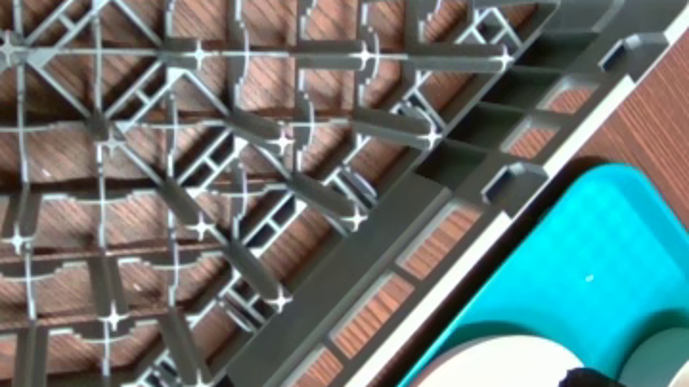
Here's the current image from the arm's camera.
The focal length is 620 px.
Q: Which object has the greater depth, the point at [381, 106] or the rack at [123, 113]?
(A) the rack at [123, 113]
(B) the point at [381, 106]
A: B
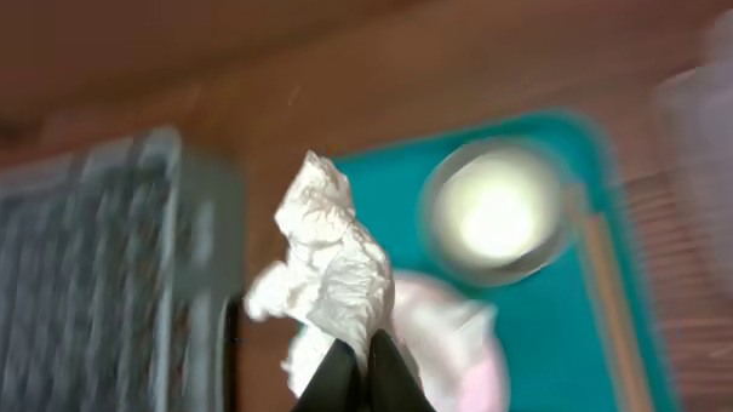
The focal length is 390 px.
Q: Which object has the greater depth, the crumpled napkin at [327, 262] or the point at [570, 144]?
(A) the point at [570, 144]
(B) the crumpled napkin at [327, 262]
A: A
